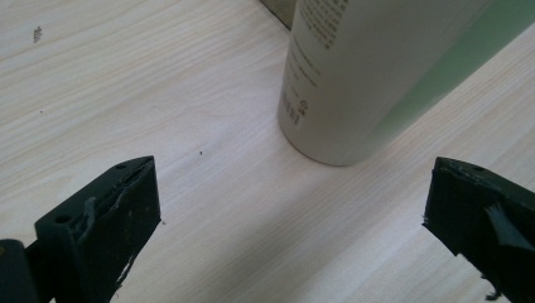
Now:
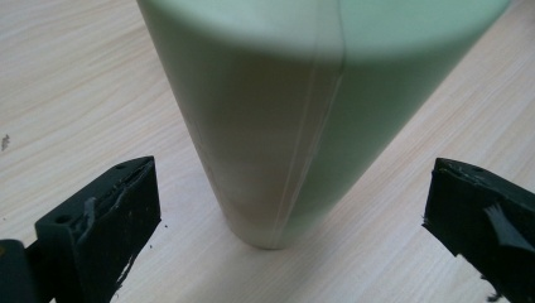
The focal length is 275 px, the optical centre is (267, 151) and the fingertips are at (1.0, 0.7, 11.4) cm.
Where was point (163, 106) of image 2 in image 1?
[212, 11]
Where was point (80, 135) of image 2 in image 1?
[119, 34]
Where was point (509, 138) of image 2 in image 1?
out of view
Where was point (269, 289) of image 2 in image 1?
[331, 206]
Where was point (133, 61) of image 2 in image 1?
out of view
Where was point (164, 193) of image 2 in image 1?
[213, 101]
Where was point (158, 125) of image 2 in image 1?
[206, 31]
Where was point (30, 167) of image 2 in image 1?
[66, 62]
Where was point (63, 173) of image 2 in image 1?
[102, 71]
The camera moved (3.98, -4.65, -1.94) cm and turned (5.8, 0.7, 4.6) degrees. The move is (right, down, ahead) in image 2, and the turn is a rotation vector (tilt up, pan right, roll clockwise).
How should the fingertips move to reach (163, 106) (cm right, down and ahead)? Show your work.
Match in image 1: (212, 11)
Lens distortion: small
With the camera's turn undone = (212, 11) rotated by (-5.8, -0.7, -4.6) degrees = (201, 49)
Shift in y = 49 - 106 = -57 px
Pixels from centre = 49 - 151 = -102 px
Depth = (focal length * move down - pixels from centre * move ahead) / shift = (275 * (-4.65) - (-102) * (-1.94)) / (-57) = (-1278.75 - 197.88) / (-57) = -1476.63 / (-57) = 25.9 cm
Right of the camera = (x - centre x) * depth / focal length = (163 - 267) * 25.9 / 275 = -9.8 cm
Down from the camera = (y - centre y) * depth / focal length = (106 - 151) * 25.9 / 275 = -4.2 cm
Offset = (right, down, depth) - fingertips = (-9.8, -4.2, 25.9) - (1.0, 0.7, 11.4) = (-10.8, -4.9, 14.5) cm
Is that point where the fingertips would close? no
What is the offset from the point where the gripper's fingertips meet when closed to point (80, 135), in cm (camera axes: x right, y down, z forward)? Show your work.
Match in image 1: (119, 34)
Lens distortion: small
With the camera's turn undone = (119, 34) rotated by (-5.8, -0.7, -4.6) degrees = (112, 77)
Shift in y = 77 - 135 = -58 px
Pixels from centre = 77 - 151 = -74 px
Depth = (focal length * move down - pixels from centre * move ahead) / shift = (275 * (-4.65) - (-74) * (-1.94)) / (-58) = (-1278.75 - 143.56) / (-58) = -1422.31 / (-58) = 24.5 cm
Right of the camera ~ -16.9 cm
Down from the camera ~ -1.4 cm
Offset = (right, down, depth) - fingertips = (-16.9, -1.4, 24.5) - (1.0, 0.7, 11.4) = (-17.9, -2.1, 13.1) cm
Is that point where the fingertips would close? no
